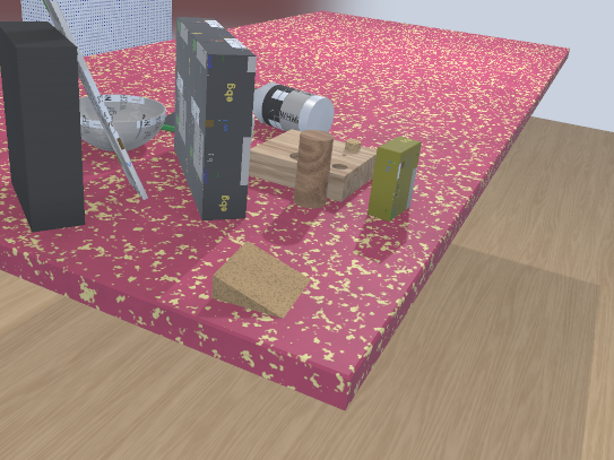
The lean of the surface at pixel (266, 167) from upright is 0°.
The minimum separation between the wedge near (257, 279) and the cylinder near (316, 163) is 13.7 cm.
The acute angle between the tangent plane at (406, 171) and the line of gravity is 0°.
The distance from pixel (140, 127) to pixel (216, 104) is 19.6 cm.
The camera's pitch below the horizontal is 26°.
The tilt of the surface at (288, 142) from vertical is 90°.
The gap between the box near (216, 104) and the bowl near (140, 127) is 1.1 cm.
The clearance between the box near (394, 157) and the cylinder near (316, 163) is 4.6 cm.
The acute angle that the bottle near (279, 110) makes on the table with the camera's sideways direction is 38°.
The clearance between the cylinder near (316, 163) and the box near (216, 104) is 6.1 cm.
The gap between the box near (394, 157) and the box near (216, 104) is 13.0 cm.
